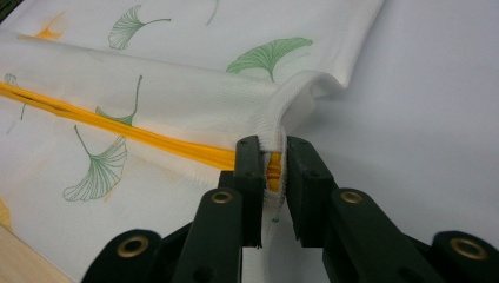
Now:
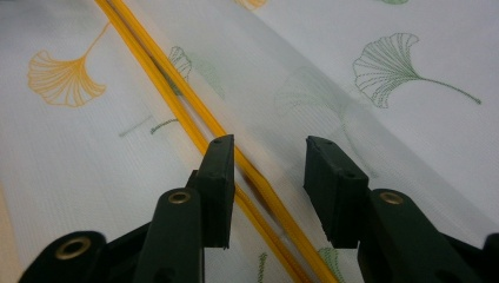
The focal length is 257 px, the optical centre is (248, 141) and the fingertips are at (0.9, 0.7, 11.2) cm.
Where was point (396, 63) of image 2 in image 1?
[130, 24]
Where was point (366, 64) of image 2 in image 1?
[115, 33]
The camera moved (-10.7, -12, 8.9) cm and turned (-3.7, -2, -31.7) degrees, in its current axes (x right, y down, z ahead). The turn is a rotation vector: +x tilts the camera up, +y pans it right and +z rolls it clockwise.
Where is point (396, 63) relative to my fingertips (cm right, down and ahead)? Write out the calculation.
Same point in image 1: (130, 24)
Lens distortion: small
Without the rotation = (130, 24) rotated by (3.7, 2, 31.7) degrees = (221, -39)
Parallax in x = 221 - 396 = -175 px
Pixels from centre = 221 - 248 = -27 px
Depth = (focal length * move right - pixels from centre * move ahead) / parallax = (257 * (-10.7) - (-27) * 8.9) / (-175) = (-2749.9 - (-240.3)) / (-175) = -2509.6 / (-175) = 14.3 cm
Right of the camera = (x - centre x) * depth / focal length = (396 - 248) * 14.3 / 257 = 8.2 cm
Down from the camera = (y - centre y) * depth / focal length = (63 - 141) * 14.3 / 257 = -4.3 cm
Offset = (right, down, depth) - fingertips = (8.2, -4.3, 14.3) - (0.9, 0.7, 11.2) = (7.3, -5.0, 3.1) cm
Would closing now pinch that exact spot? no
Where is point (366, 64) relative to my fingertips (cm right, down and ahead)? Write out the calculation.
Same point in image 1: (115, 33)
Lens distortion: small
Without the rotation = (115, 33) rotated by (3.7, 2, 31.7) degrees = (203, -38)
Parallax in x = 203 - 366 = -163 px
Pixels from centre = 203 - 248 = -45 px
Depth = (focal length * move right - pixels from centre * move ahead) / parallax = (257 * (-10.7) - (-45) * 8.9) / (-163) = (-2749.9 - (-400.5)) / (-163) = -2349.4 / (-163) = 14.4 cm
Right of the camera = (x - centre x) * depth / focal length = (366 - 248) * 14.4 / 257 = 6.6 cm
Down from the camera = (y - centre y) * depth / focal length = (64 - 141) * 14.4 / 257 = -4.3 cm
Offset = (right, down, depth) - fingertips = (6.6, -4.3, 14.4) - (0.9, 0.7, 11.2) = (5.7, -5.0, 3.2) cm
Would closing now pinch that exact spot? no
